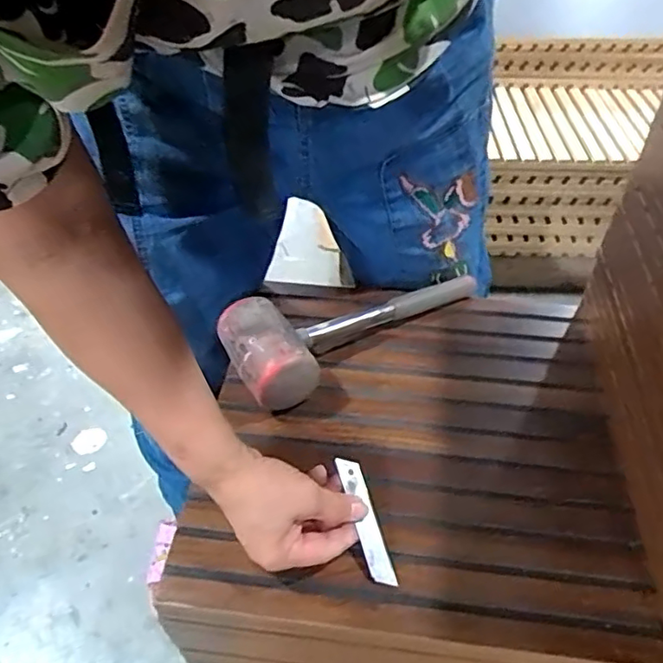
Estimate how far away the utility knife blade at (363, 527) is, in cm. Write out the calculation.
Endpoints: (345, 459), (386, 585)
Physical span ≈ 10.4 cm
Span in pixels = √((386 - 345)² + (585 - 459)²) = 133 px
Focal length ≈ 600 px
Depth = focal length · physical span / span in pixels = 600 · 10.4 / 133 = 46.9 cm
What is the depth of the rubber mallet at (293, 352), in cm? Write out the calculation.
Endpoints: (259, 404), (466, 275)
Physical span ≈ 25.4 cm
Span in pixels = √((466 - 259)² + (404 - 275)²) = 244 px
Depth = focal length · physical span / span in pixels = 600 · 25.4 / 244 = 62.5 cm
